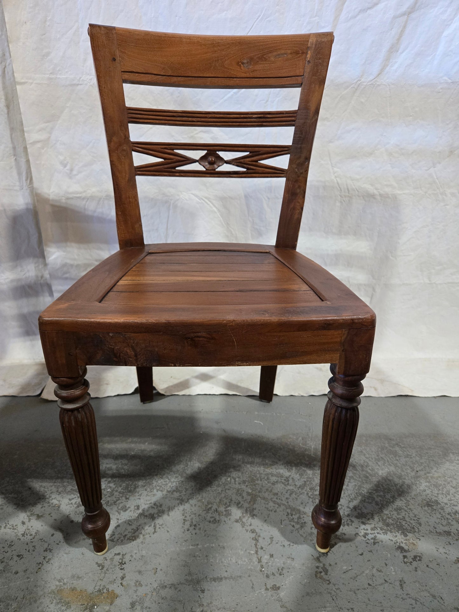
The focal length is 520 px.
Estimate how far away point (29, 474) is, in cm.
103.2
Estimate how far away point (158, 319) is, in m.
0.714
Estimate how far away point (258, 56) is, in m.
0.974
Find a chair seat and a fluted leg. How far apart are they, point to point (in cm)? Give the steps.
Chair seat: at (208, 303), depth ≈ 76.7 cm
Fluted leg: at (336, 452), depth ≈ 80.3 cm
Difference across the image ≈ 30.2 cm
Depth difference = 80.3 - 76.7 = 3.6 cm
Distance = √(difference across the image² + depth difference²) = √(30.2² + 3.6²) = 30.4 cm
